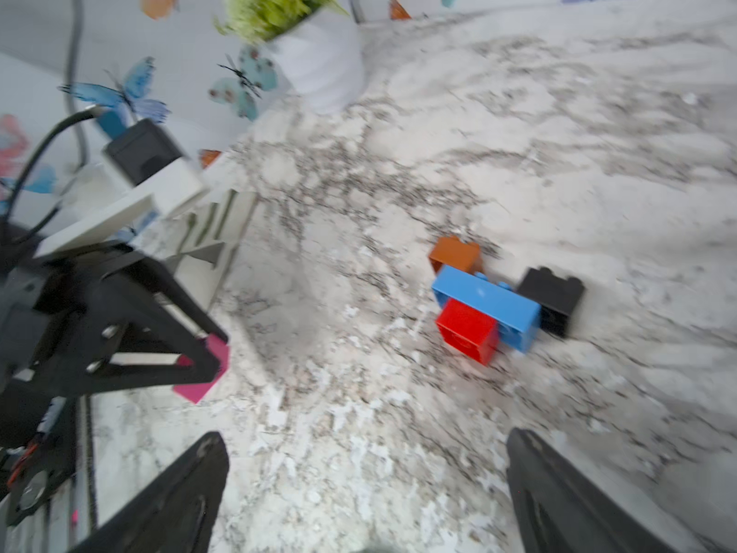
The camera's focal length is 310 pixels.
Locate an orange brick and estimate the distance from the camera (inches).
column 455, row 254, 9 inches
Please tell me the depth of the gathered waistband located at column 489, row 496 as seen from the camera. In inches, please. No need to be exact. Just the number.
No gathered waistband visible.
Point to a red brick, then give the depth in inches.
column 469, row 330, 7 inches
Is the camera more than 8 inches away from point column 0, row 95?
Yes.
